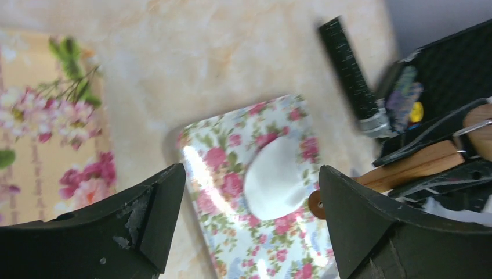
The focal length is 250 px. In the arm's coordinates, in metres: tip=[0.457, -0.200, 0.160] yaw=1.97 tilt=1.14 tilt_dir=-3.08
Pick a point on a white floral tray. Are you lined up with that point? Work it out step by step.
White floral tray: pixel (279, 248)
Spot straight below the gripper: (171, 175)
Offset right in the image: about 0.156 m
Offset up in the image: about -0.096 m
Image right, in the arm's axes = (cos(yaw), sin(yaw)) = (cos(1.97), sin(1.97)) = (-0.389, 0.921)
Image up, in the arm's axes = (-sin(yaw), cos(yaw)) = (-0.921, -0.389)
Move = offset right * image right + offset up * image up = 0.156 * (-0.389, 0.921) + (-0.096) * (-0.921, -0.389) = (0.028, 0.181) m
Goal = tip + move = (0.457, -0.200) + (0.028, 0.181) = (0.485, -0.019) m
Length of the move = sqrt(0.028^2 + 0.181^2) = 0.183 m
Lined up (within 0.02 m)? 0.183 >= 0.02, so no
